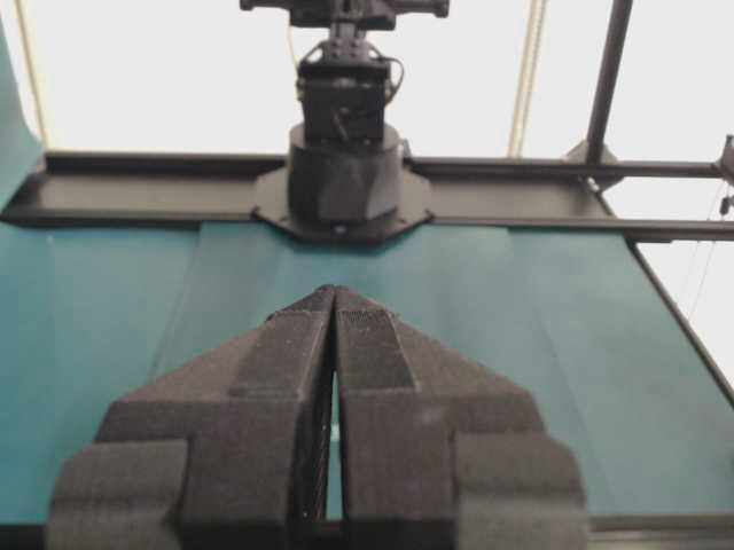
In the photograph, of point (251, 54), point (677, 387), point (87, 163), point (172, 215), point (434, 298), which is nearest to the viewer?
point (677, 387)

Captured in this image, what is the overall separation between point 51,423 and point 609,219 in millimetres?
577

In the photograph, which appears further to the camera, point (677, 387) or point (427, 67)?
point (427, 67)

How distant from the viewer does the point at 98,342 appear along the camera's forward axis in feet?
1.916

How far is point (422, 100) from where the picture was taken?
1.307 meters

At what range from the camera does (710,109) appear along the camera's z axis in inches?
51.58

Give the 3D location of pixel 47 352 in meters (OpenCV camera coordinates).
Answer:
(-0.240, 0.065, 0.571)

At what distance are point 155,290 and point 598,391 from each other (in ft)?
1.255

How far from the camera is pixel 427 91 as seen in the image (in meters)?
1.298

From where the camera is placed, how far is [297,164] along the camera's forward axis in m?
0.715

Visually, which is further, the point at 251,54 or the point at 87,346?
the point at 251,54

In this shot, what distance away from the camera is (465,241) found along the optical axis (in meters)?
0.734

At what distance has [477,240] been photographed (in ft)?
2.420

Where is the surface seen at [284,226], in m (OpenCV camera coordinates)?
(-0.068, -0.044, 0.730)

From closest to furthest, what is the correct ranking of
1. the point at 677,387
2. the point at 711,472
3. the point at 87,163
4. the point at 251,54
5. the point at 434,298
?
the point at 711,472 < the point at 677,387 < the point at 434,298 < the point at 87,163 < the point at 251,54

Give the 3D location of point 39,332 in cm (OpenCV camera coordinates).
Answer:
(-25.6, 5.1, 59.4)

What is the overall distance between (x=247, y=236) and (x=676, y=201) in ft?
1.892

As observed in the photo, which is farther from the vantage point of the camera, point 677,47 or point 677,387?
point 677,47

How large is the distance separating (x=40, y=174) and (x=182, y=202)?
200mm

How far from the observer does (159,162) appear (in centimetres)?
88.9

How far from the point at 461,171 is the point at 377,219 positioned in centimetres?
19.7

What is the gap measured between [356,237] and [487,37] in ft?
2.265

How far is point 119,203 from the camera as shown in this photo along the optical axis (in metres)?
0.808
